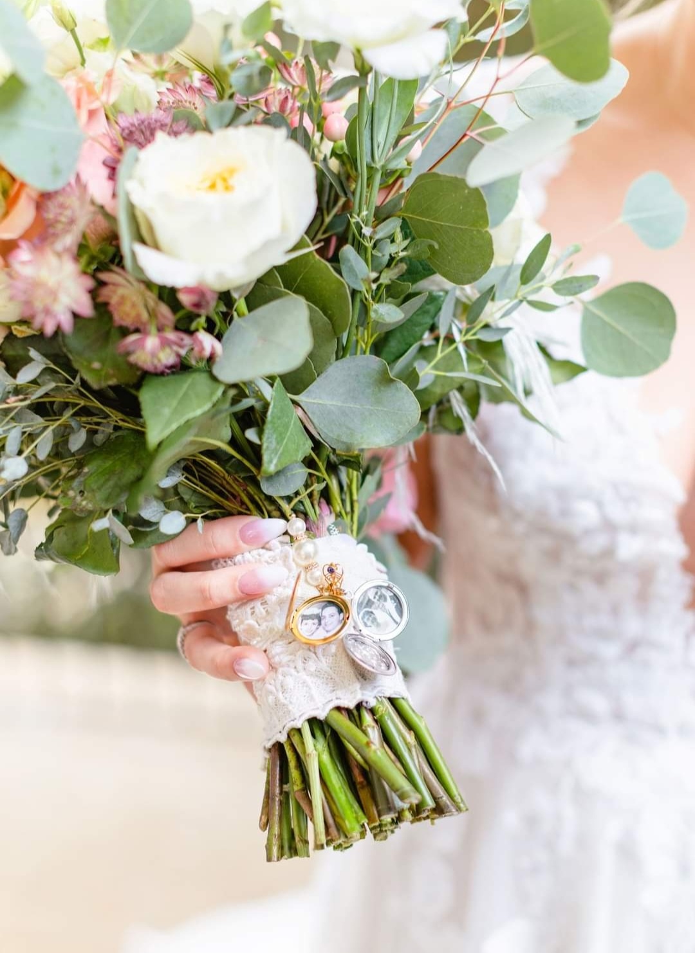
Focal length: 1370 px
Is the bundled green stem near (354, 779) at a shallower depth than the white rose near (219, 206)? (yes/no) No
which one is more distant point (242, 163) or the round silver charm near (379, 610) The round silver charm near (379, 610)
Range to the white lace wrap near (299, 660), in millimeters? About 622 mm
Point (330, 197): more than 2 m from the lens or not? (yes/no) No
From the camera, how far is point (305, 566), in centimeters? About 62.0 cm
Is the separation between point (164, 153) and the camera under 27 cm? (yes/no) No
